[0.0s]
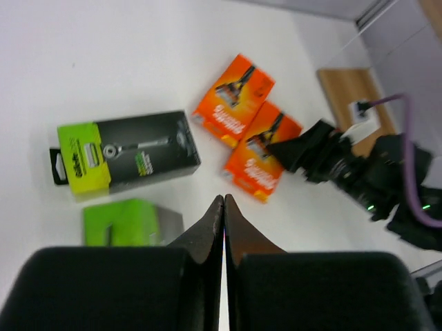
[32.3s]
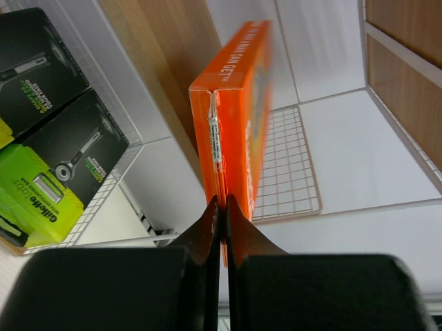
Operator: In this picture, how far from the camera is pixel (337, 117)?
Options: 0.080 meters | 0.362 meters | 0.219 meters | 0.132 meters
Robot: 0.362 meters
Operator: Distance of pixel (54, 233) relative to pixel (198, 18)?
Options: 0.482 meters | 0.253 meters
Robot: 0.253 meters
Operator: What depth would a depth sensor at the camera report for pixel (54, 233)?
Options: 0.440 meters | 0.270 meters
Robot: 0.270 meters
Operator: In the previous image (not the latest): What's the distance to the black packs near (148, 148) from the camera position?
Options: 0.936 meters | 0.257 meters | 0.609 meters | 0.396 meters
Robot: 0.396 meters
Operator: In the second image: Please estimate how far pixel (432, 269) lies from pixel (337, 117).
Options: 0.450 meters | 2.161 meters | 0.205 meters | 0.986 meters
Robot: 0.450 meters
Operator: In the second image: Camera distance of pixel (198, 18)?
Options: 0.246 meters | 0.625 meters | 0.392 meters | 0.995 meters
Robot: 0.246 meters
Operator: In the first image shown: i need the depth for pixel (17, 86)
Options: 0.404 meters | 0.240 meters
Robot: 0.404 meters
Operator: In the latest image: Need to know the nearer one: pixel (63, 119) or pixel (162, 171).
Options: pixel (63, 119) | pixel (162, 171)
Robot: pixel (63, 119)
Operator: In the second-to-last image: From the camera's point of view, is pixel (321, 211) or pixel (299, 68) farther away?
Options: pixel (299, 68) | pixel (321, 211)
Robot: pixel (299, 68)
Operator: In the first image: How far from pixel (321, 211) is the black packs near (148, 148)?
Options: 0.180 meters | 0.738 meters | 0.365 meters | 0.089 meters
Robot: 0.365 meters
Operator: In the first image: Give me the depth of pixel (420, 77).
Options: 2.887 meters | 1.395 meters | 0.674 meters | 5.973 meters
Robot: 0.674 meters
